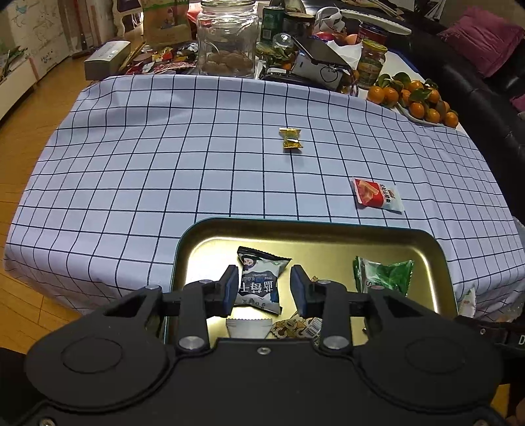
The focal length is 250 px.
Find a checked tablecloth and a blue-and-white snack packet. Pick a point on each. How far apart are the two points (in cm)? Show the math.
Checked tablecloth: at (164, 157), depth ≈ 33.7 cm
Blue-and-white snack packet: at (260, 283), depth ≈ 22.4 cm
Gap in the image plane ≈ 20.9 cm
Depth gap = 33.7 - 22.4 = 11.3 cm
Distance = sqrt(gap in the image plane^2 + depth gap^2) = sqrt(20.9^2 + 11.3^2) = 23.8 cm
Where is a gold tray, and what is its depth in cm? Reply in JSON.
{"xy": [328, 233], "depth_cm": 26.1}
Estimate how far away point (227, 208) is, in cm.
29.8
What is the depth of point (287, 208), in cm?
30.5
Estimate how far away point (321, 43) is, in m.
0.455
